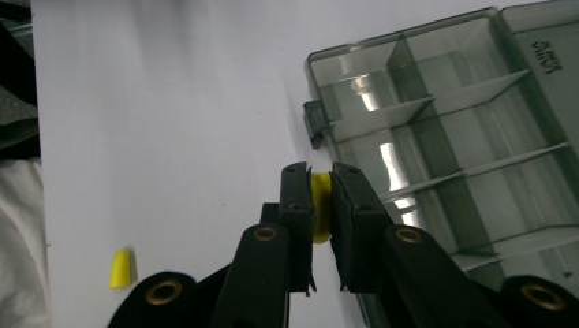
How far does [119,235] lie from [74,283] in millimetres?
43

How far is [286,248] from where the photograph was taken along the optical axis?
0.206 feet

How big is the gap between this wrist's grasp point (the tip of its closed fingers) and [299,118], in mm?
120

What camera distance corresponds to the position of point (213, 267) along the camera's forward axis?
0.20 metres

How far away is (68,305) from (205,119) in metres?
0.16

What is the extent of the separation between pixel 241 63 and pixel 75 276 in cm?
19.7

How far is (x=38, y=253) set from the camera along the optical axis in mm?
296

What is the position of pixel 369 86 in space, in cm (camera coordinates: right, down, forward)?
(6.1, -5.9, 22.6)

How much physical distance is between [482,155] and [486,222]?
1.83 inches

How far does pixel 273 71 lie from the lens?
0.23 m

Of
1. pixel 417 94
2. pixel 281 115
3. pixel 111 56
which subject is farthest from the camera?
pixel 111 56

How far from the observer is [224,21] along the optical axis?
0.25m

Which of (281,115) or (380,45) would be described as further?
(281,115)

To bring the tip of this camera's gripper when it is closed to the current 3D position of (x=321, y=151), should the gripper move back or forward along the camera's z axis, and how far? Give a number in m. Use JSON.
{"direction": "forward", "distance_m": 0.105}

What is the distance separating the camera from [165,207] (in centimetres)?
21.5

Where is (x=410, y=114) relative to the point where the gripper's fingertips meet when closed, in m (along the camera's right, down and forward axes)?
(0.071, -0.039, 0.083)

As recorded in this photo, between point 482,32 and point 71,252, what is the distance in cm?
32.9

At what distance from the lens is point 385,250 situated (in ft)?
0.21

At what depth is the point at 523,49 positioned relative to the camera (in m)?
0.20

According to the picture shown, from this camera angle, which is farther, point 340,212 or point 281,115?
point 281,115

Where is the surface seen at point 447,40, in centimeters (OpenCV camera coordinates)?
(11.3, -8.8, 21.1)

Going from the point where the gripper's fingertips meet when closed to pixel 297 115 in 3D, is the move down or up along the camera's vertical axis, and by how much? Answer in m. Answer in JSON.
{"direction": "up", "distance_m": 0.043}

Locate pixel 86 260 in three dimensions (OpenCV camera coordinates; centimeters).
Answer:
(-14.3, 6.8, 20.9)

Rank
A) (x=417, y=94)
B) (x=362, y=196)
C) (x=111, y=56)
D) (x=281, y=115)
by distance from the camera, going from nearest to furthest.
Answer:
(x=362, y=196)
(x=417, y=94)
(x=281, y=115)
(x=111, y=56)

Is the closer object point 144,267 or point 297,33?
point 144,267

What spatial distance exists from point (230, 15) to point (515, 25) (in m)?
0.21

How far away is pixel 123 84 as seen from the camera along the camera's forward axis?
0.24 meters
